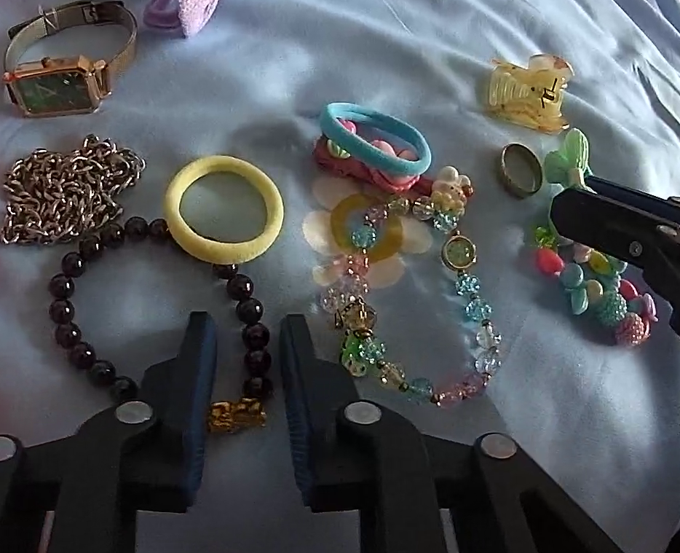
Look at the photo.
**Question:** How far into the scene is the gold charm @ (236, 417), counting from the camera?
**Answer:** Around 11.0 cm.

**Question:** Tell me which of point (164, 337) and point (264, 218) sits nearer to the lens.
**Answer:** point (164, 337)

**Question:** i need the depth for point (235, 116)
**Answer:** It's 14.8 cm away.

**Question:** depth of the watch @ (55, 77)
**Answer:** The watch @ (55, 77) sits about 11.9 cm away.

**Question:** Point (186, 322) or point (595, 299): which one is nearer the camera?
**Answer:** I'd say point (186, 322).

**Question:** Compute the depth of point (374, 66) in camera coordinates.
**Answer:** That's 17.2 cm.

